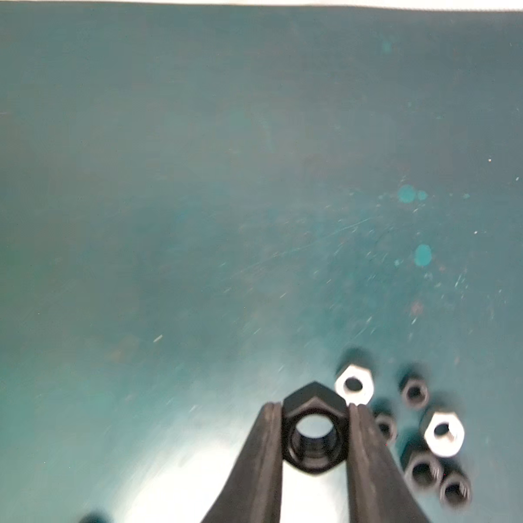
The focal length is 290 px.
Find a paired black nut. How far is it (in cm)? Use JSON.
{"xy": [454, 487], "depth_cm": 19.8}
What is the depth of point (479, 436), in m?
0.203
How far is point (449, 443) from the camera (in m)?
0.195
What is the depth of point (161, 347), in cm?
21.8
